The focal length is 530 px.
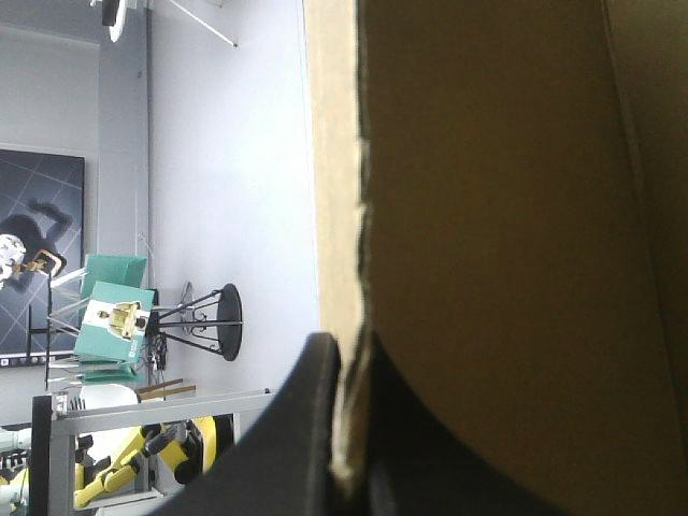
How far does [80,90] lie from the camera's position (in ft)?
13.285

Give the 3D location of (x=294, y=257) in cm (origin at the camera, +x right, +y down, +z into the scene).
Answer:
(-21.6, 12.3, 252.2)

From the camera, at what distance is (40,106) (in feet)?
12.887

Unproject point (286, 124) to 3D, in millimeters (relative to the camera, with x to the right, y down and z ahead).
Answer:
(-257, -523, 2584)

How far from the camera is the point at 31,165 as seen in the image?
12.714ft

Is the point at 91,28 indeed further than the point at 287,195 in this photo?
Yes

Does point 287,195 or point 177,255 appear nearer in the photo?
point 287,195

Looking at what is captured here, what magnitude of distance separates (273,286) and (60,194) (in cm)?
219.3

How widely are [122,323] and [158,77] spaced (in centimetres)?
210.6

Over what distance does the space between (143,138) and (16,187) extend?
94.9 centimetres

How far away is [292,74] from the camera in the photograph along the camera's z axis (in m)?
2.526

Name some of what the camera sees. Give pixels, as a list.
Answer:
- box (516, 270)

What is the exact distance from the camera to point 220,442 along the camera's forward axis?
10.441 feet

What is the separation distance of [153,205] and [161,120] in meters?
0.684

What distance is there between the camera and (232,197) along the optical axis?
10.124 ft

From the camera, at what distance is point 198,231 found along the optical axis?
11.582ft

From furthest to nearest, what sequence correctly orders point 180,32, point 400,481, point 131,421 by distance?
point 180,32 > point 131,421 > point 400,481

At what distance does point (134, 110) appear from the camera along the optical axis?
4197mm
